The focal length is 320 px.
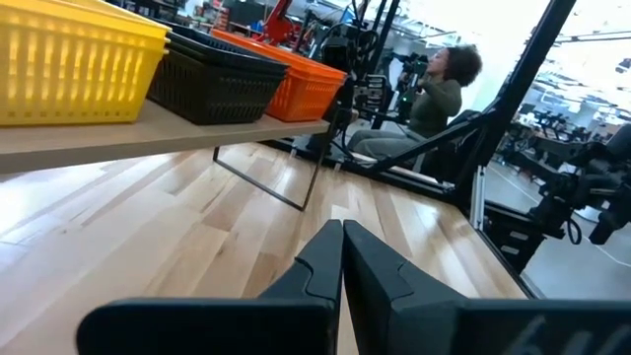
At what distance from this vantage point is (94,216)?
0.35 metres

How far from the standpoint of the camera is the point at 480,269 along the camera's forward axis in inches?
20.55

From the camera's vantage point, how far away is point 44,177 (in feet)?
1.27

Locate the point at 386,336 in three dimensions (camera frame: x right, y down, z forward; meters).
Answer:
(0.013, 0.030, 0.061)

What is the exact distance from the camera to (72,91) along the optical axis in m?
0.18

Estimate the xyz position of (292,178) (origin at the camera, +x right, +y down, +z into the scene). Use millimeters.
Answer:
(-50, -3, 628)

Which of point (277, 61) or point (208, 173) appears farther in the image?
point (208, 173)

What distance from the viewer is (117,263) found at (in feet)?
1.00

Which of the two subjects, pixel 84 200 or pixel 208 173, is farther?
pixel 208 173

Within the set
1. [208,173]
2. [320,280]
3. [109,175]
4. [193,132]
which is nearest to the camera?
[320,280]

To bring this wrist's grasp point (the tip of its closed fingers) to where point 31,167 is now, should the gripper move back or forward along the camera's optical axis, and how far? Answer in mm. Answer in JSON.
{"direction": "forward", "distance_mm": 58}

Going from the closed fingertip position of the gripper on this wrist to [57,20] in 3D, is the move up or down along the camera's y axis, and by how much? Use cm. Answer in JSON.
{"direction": "up", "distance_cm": 10.0}

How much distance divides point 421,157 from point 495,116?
201 mm

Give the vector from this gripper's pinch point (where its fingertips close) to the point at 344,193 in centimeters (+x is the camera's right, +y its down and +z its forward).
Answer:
(4.4, 0.7, 53.0)

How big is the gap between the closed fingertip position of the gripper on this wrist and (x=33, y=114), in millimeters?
188

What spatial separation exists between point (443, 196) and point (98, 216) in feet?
2.31

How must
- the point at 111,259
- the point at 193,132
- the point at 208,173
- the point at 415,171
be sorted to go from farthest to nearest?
the point at 415,171 → the point at 208,173 → the point at 111,259 → the point at 193,132

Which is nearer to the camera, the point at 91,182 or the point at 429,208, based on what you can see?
the point at 91,182

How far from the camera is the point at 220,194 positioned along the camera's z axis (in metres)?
0.49

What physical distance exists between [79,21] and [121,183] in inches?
12.16

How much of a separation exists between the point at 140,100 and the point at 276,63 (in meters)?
0.14

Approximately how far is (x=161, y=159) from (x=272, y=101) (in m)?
0.26

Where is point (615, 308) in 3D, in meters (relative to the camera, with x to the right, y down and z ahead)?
(0.033, 0.014, 0.035)

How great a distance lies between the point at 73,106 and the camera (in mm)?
189

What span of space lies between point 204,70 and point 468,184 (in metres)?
0.69

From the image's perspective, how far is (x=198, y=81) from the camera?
0.851 ft

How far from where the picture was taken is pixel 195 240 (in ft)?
1.22
